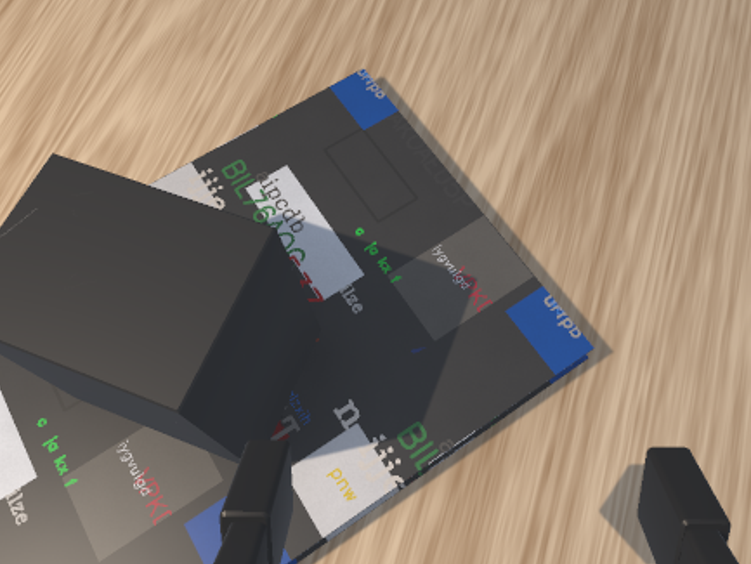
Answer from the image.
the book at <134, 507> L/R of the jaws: left
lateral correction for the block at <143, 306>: left
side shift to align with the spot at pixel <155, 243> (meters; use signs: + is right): -0.08
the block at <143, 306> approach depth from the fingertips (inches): 2
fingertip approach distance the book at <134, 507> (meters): 0.08
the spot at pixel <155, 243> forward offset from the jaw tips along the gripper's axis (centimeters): 6
